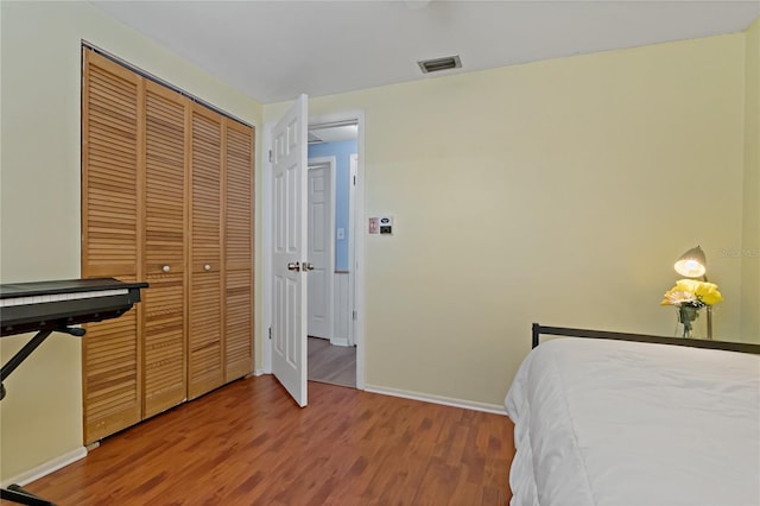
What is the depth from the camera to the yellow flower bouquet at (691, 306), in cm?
179.8
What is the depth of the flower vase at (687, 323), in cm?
181.4
